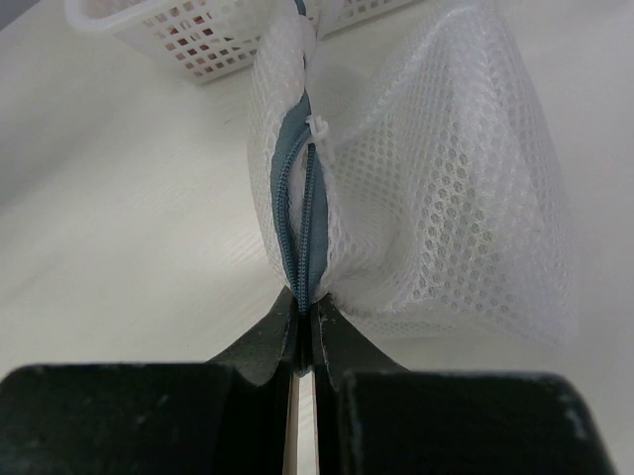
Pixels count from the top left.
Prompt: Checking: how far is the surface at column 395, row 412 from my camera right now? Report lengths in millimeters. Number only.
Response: 32

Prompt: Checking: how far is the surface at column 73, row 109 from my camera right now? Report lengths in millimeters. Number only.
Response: 395

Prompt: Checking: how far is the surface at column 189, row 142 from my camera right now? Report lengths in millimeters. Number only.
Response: 336

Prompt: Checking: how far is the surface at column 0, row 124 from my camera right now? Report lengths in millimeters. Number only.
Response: 419

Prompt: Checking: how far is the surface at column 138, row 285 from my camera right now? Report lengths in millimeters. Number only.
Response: 301

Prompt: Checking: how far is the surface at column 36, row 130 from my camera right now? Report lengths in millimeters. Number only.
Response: 400

